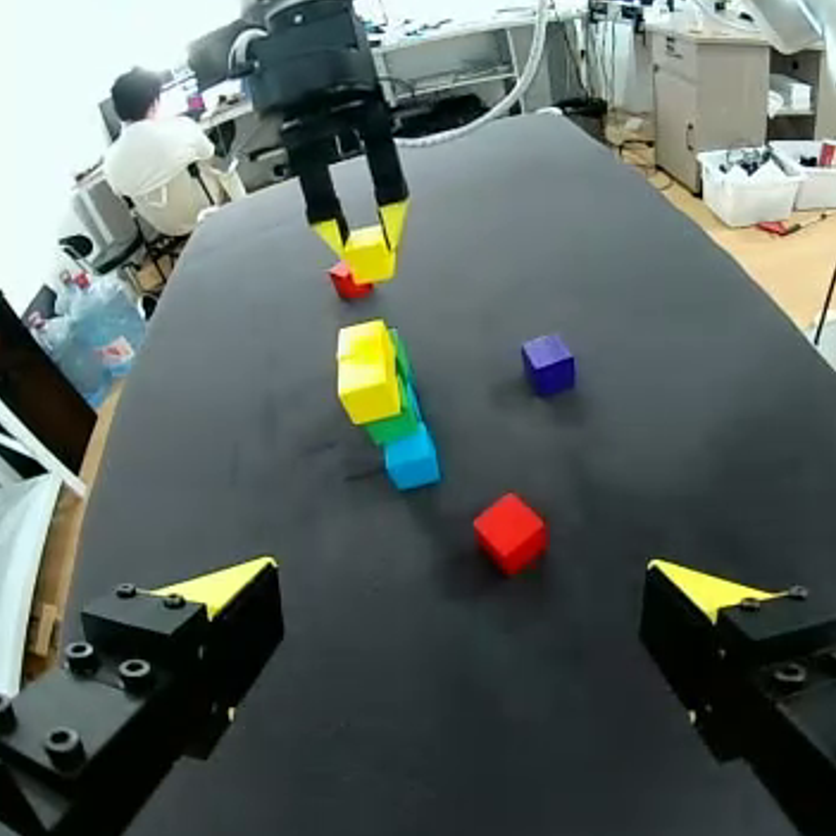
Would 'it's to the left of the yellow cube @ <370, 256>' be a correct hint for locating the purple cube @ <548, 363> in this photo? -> no
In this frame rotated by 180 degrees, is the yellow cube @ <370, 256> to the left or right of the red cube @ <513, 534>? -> right
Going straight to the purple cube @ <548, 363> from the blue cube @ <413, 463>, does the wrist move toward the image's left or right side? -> right
